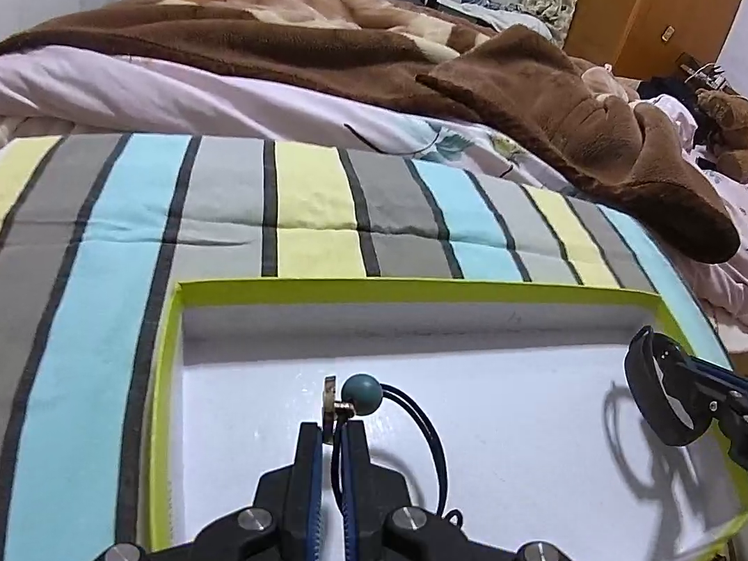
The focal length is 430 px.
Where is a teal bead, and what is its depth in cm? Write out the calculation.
Position in the image: (360, 390)
Opposite edges: (348, 379), (377, 408)
Span in the image = √((377 - 348)² + (408 - 379)²) = 41 px
True span ≈ 1.3 cm
Depth = focal length · true span / span in the image = 430 · 1.3 / 41 = 13.6 cm
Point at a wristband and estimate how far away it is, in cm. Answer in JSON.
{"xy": [657, 395], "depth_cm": 15.6}
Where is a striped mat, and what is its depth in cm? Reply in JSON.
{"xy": [72, 297], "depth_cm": 17.1}
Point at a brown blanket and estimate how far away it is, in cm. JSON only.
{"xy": [579, 109], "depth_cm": 49.7}
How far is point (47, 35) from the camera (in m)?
0.38
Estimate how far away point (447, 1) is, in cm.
178.4
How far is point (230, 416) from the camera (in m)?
0.15
